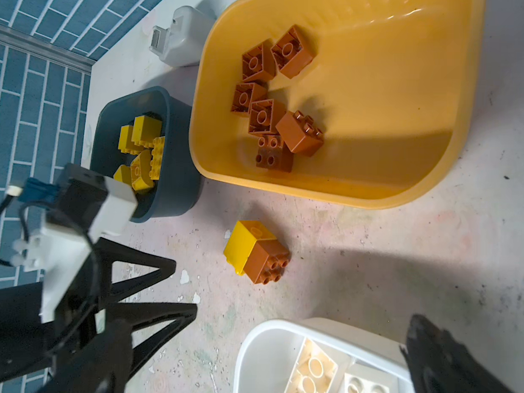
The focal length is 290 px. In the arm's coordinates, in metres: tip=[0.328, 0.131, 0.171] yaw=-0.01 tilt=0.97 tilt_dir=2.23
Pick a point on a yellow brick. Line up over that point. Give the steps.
Yellow brick: pixel (250, 232)
Spot straight below the gripper: (407, 282)
Error right in the image ~ -0.129 m
Error up in the image ~ 0.036 m
Image right, in the arm's axes = (cos(yaw), sin(yaw)) = (cos(-0.01), sin(-0.01)) = (1.000, -0.010)
Image up, in the arm's axes = (-sin(yaw), cos(yaw)) = (0.010, 1.000)
Move = error right * image right + error up * image up = -0.129 * (1.000, -0.010) + 0.036 * (0.010, 1.000) = (-0.129, 0.037) m
Goal = tip + move = (0.328, 0.131) + (-0.129, 0.037) = (0.199, 0.168) m
Distance to move = sqrt((-0.129)**2 + 0.037**2) = 0.134 m
Already lined up (within 0.02 m)? 0.134 >= 0.02, so no
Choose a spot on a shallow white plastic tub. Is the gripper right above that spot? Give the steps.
Shallow white plastic tub: pixel (270, 350)
Spot straight below the gripper: (407, 282)
Error right in the image ~ -0.099 m
Error up in the image ~ -0.053 m
Image right, in the arm's axes = (cos(yaw), sin(yaw)) = (cos(-0.01), sin(-0.01)) = (1.000, -0.010)
Image up, in the arm's axes = (-sin(yaw), cos(yaw)) = (0.010, 1.000)
Move = error right * image right + error up * image up = -0.099 * (1.000, -0.010) + (-0.053) * (0.010, 1.000) = (-0.100, -0.052) m
Goal = tip + move = (0.328, 0.131) + (-0.100, -0.052) = (0.228, 0.079) m
Distance to move = sqrt((-0.100)**2 + (-0.052)**2) = 0.113 m
Lined up (within 0.02 m)? 0.113 >= 0.02, so no
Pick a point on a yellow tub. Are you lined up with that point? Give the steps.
Yellow tub: pixel (385, 7)
Spot straight below the gripper: (407, 282)
Error right in the image ~ 0.012 m (as if seen from straight overhead; perspective puts the point's pixel left of the landing spot)
Error up in the image ~ 0.204 m
Image right, in the arm's axes = (cos(yaw), sin(yaw)) = (cos(-0.01), sin(-0.01)) = (1.000, -0.010)
Image up, in the arm's axes = (-sin(yaw), cos(yaw)) = (0.010, 1.000)
Move = error right * image right + error up * image up = 0.012 * (1.000, -0.010) + 0.204 * (0.010, 1.000) = (0.014, 0.204) m
Goal = tip + move = (0.328, 0.131) + (0.014, 0.204) = (0.342, 0.335) m
Distance to move = sqrt(0.014**2 + 0.204**2) = 0.204 m
Lined up (within 0.02 m)? 0.204 >= 0.02, so no
